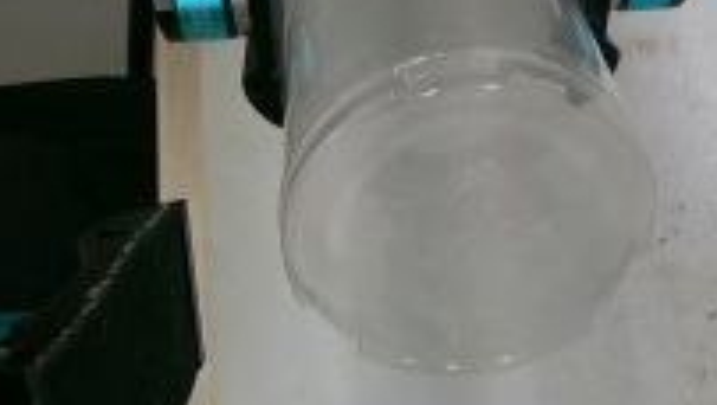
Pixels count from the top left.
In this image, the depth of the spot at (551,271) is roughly 4.8 inches.
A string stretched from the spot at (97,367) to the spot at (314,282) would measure 2.0 inches.
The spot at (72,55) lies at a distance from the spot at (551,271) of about 38.5 inches.
